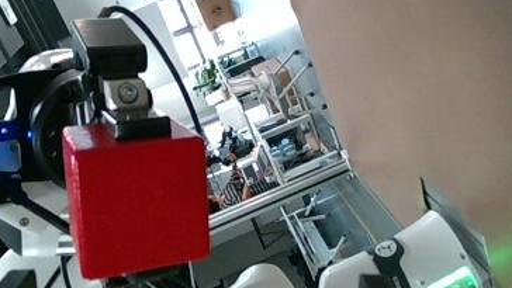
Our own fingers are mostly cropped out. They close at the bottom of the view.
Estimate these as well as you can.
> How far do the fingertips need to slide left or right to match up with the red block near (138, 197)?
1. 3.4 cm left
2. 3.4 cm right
1. 3.4 cm left
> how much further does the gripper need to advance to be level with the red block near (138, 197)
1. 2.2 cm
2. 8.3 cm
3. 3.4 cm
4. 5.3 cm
2. 8.3 cm
